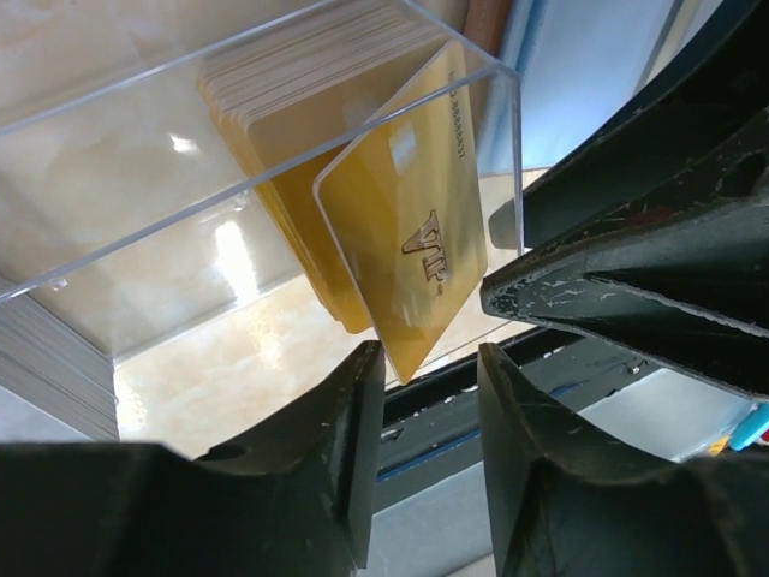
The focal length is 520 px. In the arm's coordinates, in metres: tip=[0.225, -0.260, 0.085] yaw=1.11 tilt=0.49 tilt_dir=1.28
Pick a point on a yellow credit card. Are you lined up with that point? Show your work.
Yellow credit card: at (395, 191)
Where the gripper would land: (415, 337)
Error right in the picture ≈ -0.002 m
Error up in the picture ≈ 0.049 m
Picture right, in the arm's axes = (cos(yaw), sin(yaw)) = (cos(1.11), sin(1.11)) = (0.445, 0.896)
Picture up, in the arm's axes = (-sin(yaw), cos(yaw)) = (-0.896, 0.445)
Move = error right × picture right + error up × picture up = -0.002 × (0.445, 0.896) + 0.049 × (-0.896, 0.445) = (-0.045, 0.020) m
Goal = tip + move = (0.225, -0.260) + (-0.045, 0.020) = (0.180, -0.240) m
Distance to move = √((-0.045)² + 0.020²) = 0.049 m
Lined up (within 0.02 m)? 0.049 ≥ 0.02, so no
